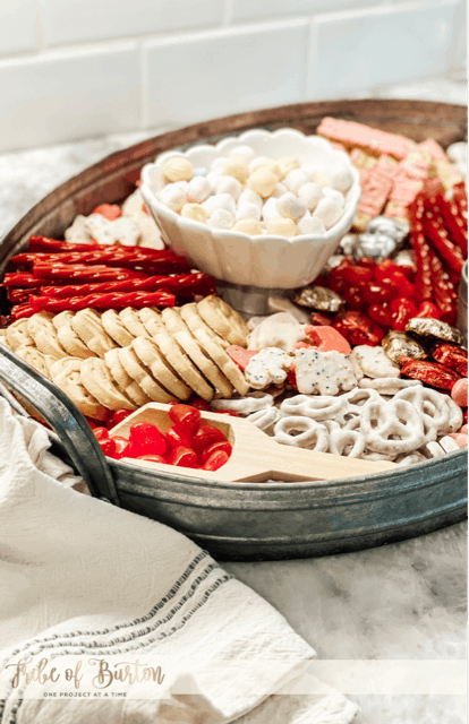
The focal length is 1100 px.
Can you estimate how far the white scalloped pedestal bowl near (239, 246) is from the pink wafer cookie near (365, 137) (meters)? 0.228 m.
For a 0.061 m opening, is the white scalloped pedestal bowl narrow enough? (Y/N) N.
